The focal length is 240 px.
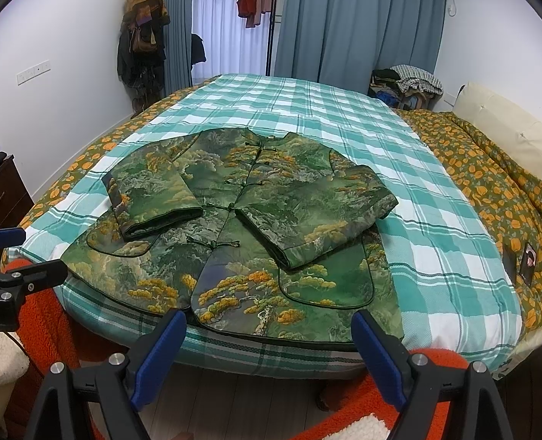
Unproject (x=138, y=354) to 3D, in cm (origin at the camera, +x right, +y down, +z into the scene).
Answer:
(-5.2, 5.1, 6.9)

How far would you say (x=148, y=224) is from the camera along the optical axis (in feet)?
1.10

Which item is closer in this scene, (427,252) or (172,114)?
(427,252)

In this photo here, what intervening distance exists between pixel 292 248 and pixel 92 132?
2.40 metres

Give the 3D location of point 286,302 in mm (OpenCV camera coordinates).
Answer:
(20, 101, 275)

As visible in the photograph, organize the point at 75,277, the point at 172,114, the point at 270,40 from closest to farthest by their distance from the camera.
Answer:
1. the point at 75,277
2. the point at 172,114
3. the point at 270,40

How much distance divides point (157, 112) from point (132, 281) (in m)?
0.90

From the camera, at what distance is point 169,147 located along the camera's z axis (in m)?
0.58

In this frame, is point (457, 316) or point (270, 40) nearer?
point (457, 316)

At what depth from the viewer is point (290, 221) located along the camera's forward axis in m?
0.37

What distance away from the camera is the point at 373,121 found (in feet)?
3.50

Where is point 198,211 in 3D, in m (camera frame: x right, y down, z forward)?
(-0.121, -0.016, 0.378)

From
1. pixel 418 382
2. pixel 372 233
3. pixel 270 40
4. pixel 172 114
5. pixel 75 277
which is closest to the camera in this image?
pixel 418 382

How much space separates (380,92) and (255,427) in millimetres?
2726

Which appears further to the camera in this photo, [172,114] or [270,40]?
[270,40]

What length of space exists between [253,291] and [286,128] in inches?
26.31

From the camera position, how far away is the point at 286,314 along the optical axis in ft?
0.86

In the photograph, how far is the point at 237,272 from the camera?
30.1 centimetres

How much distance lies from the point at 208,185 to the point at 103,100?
2229mm

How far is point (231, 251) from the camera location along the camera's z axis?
1.073 feet

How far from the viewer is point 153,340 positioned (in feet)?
0.26

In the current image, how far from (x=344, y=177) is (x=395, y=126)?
0.91 meters

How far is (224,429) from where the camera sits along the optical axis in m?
0.46
